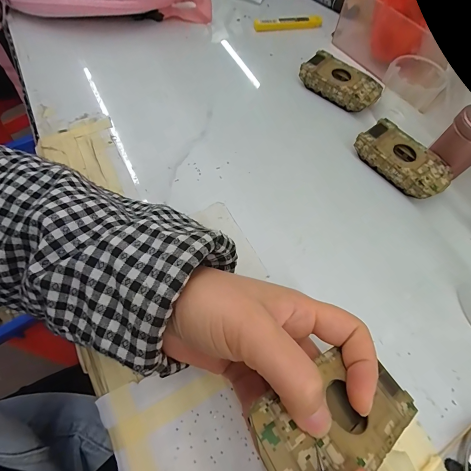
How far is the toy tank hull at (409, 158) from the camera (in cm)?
30.4
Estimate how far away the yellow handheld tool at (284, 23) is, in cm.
41.7
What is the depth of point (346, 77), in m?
0.340
